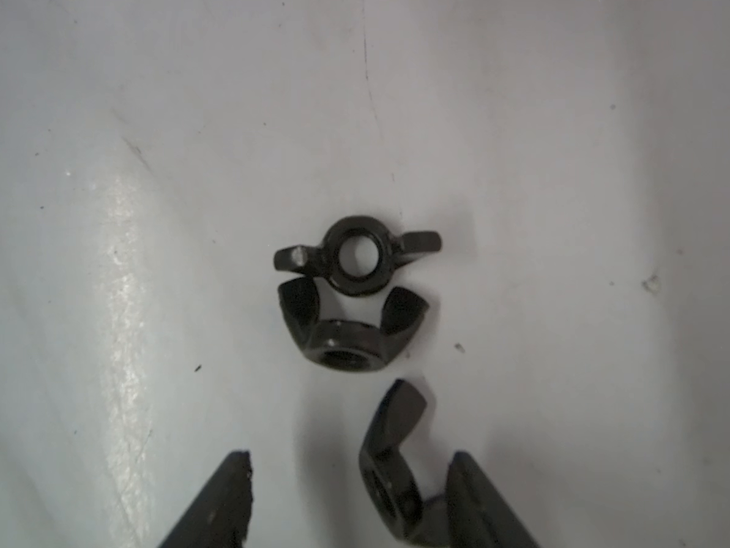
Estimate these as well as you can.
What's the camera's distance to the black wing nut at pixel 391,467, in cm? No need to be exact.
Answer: Depth: 10 centimeters.
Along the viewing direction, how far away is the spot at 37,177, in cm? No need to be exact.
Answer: That's 12 centimeters.
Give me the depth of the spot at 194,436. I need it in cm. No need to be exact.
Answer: About 12 centimeters.
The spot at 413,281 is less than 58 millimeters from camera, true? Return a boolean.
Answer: False
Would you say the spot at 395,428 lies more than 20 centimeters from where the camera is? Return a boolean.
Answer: False
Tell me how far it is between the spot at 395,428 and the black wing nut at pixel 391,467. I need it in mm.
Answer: 8 millimeters or so.
